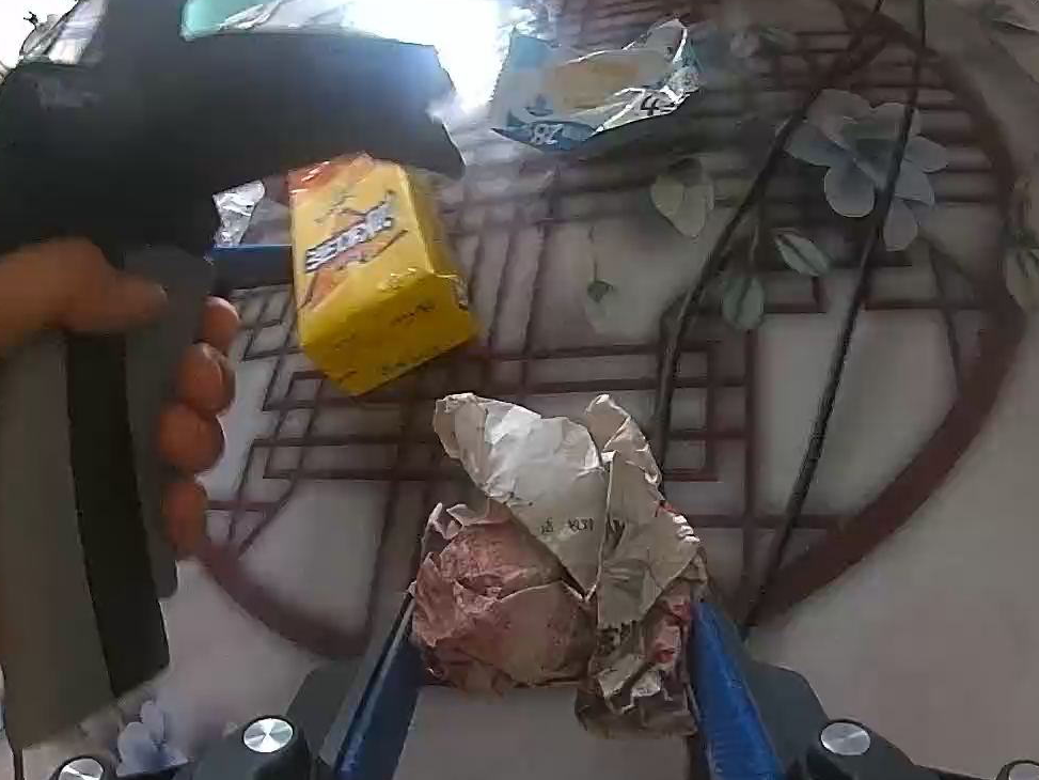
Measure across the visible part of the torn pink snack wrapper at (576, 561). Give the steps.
Physical size ≈ 5.1 cm
Opposite edges: (425, 549), (706, 573)
Size in pixels = √((706 - 425)² + (573 - 549)²) = 282 px
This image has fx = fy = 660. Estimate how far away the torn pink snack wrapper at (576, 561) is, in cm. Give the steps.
Distance from the camera = focal length × physical size / size in pixels = 660 × 5.1 / 282 = 11.9 cm
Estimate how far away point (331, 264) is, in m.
0.229
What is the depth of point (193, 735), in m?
0.213
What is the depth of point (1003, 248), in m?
0.189
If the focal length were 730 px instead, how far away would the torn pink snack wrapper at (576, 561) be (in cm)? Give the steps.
Distance from the camera = focal length × physical size / size in pixels = 730 × 5.1 / 282 = 13.2 cm
